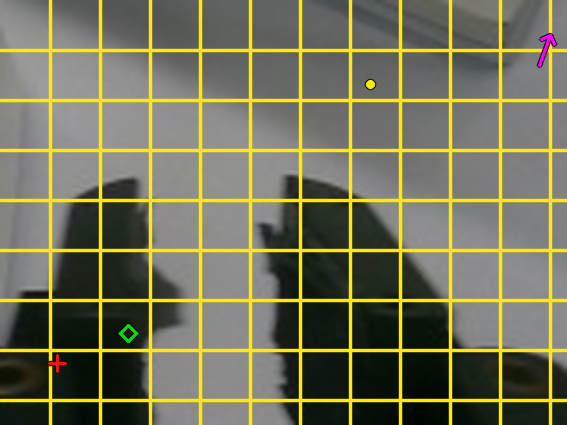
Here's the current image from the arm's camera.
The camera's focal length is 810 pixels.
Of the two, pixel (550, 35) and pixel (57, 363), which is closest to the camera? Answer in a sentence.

Pixel (550, 35) and pixel (57, 363) differ in depth, and the closer of them is pixel (57, 363).

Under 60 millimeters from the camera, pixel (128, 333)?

Nope

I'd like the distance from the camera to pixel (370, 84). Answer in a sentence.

In this image, the depth of pixel (370, 84) is roughly 217 millimeters.

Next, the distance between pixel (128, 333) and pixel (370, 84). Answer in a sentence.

Measured in 3D, the distance from pixel (128, 333) to pixel (370, 84) is 151 millimeters.

